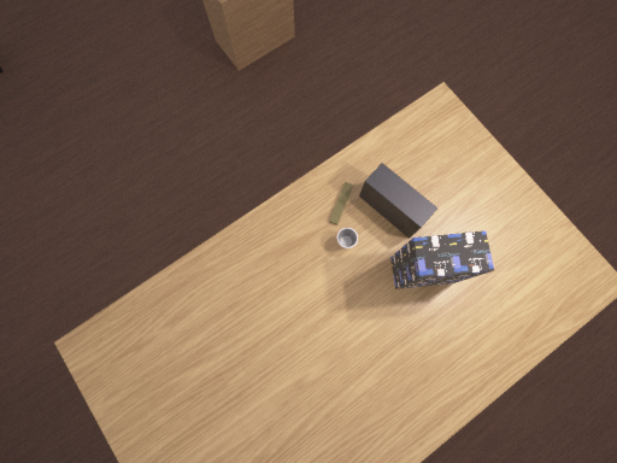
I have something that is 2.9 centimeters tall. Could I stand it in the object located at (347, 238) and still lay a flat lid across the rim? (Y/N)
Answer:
Y
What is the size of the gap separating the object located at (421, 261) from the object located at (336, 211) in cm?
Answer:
17.7
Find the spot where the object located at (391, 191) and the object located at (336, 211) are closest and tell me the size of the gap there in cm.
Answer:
2.7
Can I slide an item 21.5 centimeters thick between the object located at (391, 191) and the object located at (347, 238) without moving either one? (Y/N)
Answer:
N
